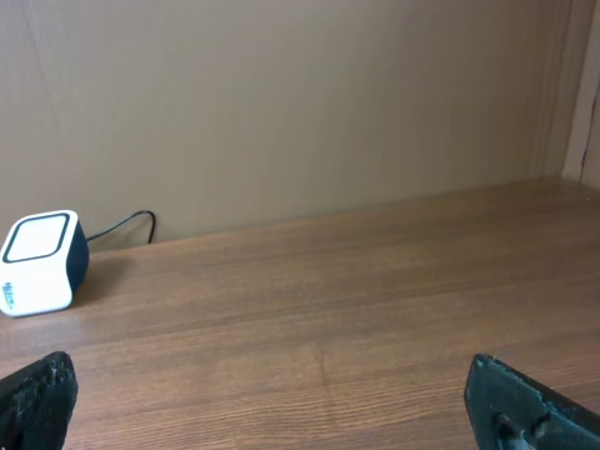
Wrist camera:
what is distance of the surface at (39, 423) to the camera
7.7 cm

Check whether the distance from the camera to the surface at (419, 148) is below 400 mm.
No

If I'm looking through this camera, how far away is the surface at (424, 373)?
34.1 cm

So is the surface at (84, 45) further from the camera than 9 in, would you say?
Yes

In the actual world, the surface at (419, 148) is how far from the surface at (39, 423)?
63.7 cm

